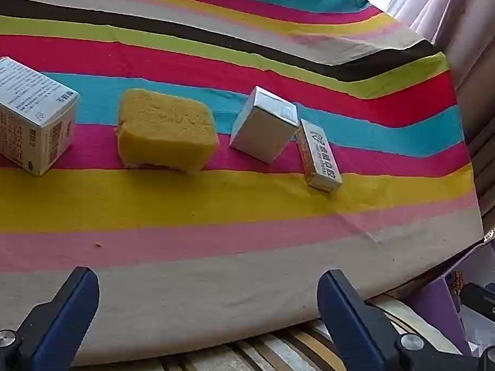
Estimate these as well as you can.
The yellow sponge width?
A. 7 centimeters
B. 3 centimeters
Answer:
A
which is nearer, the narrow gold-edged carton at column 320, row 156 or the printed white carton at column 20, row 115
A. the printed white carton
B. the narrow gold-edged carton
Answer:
A
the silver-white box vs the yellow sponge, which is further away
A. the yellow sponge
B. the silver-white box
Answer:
B
